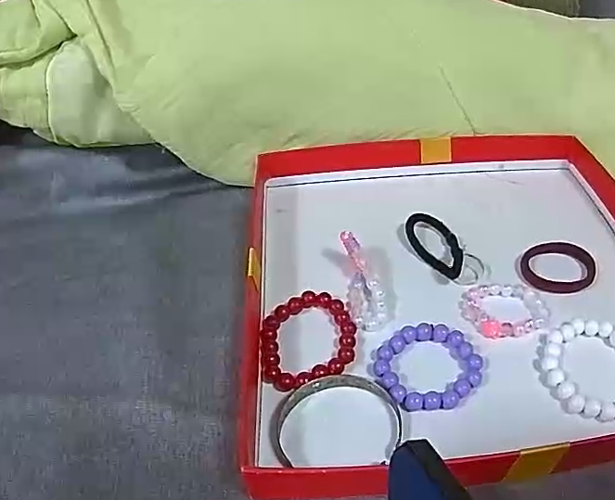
Question: Estimate how far from the lens pixel (x=463, y=119) is.
Answer: 43.3 cm

Question: Need depth of pixel (x=603, y=358) from the camera.
Answer: 29.0 cm

Question: Could you check which is nearer to the camera, pixel (x=96, y=444) or pixel (x=185, y=151)?
Answer: pixel (x=96, y=444)

Question: How far is pixel (x=603, y=358) away from pixel (x=463, y=119)?
Answer: 21.8 cm

Question: whats closer to the camera pixel (x=416, y=265) or pixel (x=604, y=92)
Answer: pixel (x=416, y=265)

Question: Give me the range from the camera to pixel (x=368, y=255).
Answer: 37.3 cm

Question: Tell me the distance between pixel (x=368, y=255) and pixel (x=416, y=265).
Answer: 3.2 cm

